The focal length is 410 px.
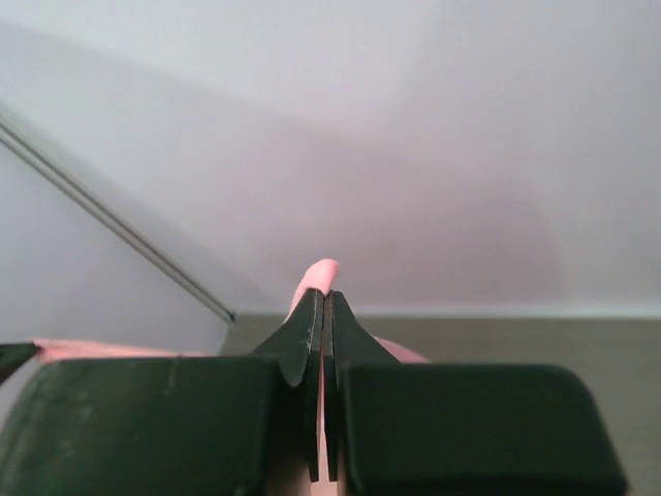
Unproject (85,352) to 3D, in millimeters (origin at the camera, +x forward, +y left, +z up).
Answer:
(550, 339, -145)

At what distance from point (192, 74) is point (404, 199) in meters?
0.319

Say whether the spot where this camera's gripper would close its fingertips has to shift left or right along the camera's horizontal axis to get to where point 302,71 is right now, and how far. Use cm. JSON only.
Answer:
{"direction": "left", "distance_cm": 3.1}

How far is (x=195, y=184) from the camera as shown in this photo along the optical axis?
0.689 metres

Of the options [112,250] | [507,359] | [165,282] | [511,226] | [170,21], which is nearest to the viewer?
[170,21]

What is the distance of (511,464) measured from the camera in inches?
1.16

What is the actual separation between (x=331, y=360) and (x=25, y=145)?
87.9 cm

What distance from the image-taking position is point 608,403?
1.788 ft

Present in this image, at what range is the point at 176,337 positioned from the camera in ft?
3.209

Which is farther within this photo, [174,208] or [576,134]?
[174,208]

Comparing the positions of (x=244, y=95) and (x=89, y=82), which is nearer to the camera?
(x=244, y=95)

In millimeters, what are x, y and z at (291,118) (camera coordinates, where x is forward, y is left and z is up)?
(511, 51, 163)

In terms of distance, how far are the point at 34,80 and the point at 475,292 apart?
0.770 metres

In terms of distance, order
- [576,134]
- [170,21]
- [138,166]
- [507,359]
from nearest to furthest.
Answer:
[576,134]
[170,21]
[507,359]
[138,166]

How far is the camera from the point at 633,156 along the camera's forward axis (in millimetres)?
410

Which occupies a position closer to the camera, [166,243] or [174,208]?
[174,208]

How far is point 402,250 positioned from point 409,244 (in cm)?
2.2

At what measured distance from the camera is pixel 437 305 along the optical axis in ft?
2.468

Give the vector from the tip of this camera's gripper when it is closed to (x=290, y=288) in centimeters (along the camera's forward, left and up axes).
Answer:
(73.7, 8.8, -7.2)

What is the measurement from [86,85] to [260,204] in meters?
0.302

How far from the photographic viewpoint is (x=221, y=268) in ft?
2.996

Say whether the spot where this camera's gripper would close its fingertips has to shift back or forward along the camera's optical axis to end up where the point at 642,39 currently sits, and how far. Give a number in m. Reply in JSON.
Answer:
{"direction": "forward", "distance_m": 0.181}

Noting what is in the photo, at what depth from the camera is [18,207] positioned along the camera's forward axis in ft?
2.399

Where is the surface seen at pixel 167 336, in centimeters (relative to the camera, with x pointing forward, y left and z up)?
(96.0, 39.2, -21.2)

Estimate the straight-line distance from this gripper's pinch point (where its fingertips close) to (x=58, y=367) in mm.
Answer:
117

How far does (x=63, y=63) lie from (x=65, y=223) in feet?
1.156

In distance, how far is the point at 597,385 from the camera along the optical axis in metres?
0.565
